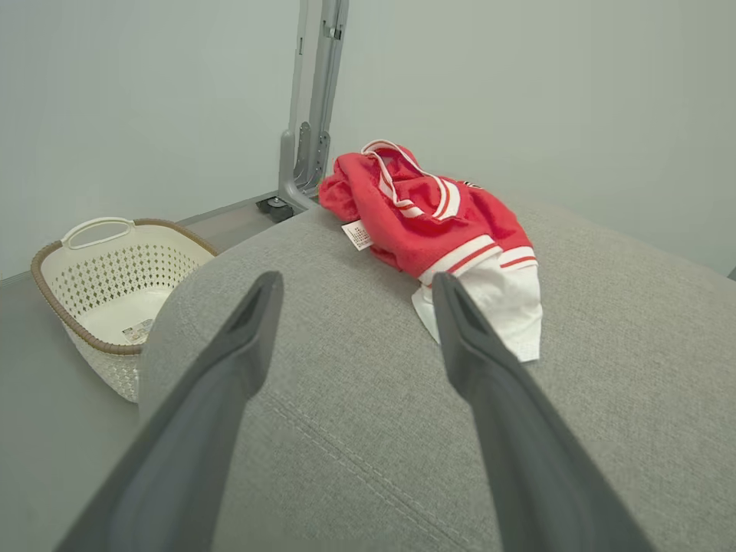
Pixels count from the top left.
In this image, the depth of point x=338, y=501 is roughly 19.5cm.
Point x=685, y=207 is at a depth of 69.7cm.
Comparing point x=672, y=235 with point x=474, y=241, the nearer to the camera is point x=474, y=241.
